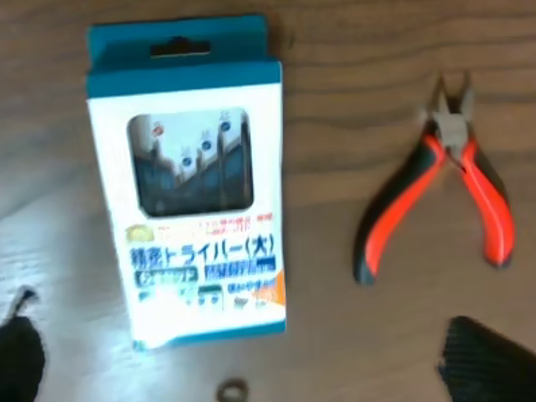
* **wrist-cam gripper alignment to the pliers (inches):** right: 3.9; up: 0.3
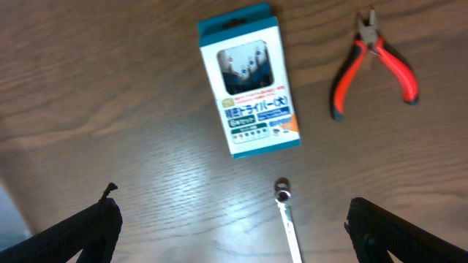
* **wrist-cam gripper alignment to the pliers (inches):** right: 5.3; up: 2.1
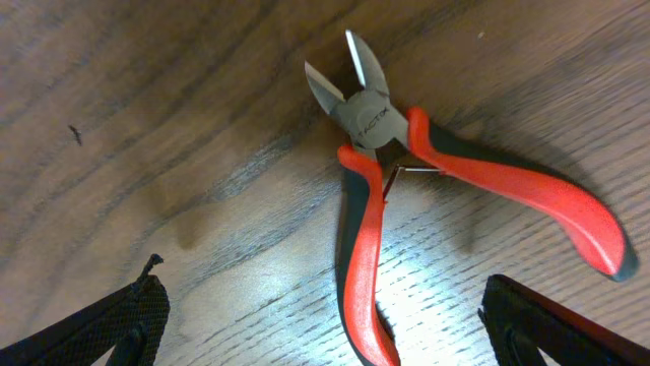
* **wrist-cam gripper alignment to the pliers (inches):** right: 1.9; up: 1.4
